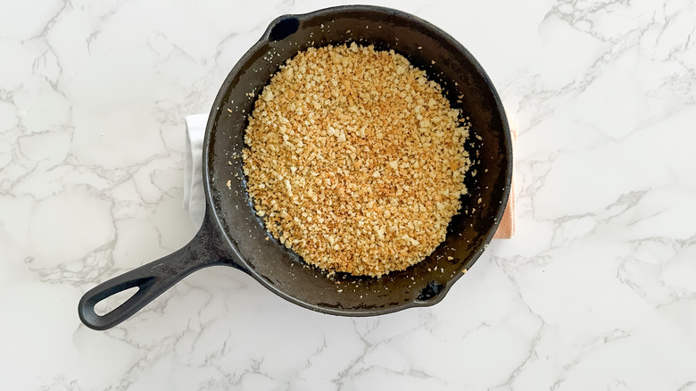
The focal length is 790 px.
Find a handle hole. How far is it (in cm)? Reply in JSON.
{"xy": [114, 301], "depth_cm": 71.5}
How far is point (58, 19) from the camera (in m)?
0.715
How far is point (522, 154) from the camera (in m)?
0.719
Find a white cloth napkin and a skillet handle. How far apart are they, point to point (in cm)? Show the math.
White cloth napkin: at (194, 168), depth: about 68.0 cm
Skillet handle: at (153, 278), depth: about 62.2 cm
Offset across the image: about 9.2 cm
Depth offset = 68.0 - 62.2 = 5.8 cm
Straight-line distance = sqrt(offset across the image^2 + depth offset^2) = sqrt(9.2^2 + 5.8^2) = 10.9 cm
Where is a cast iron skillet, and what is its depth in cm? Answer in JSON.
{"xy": [250, 234], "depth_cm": 67.5}
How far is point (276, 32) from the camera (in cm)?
64.1
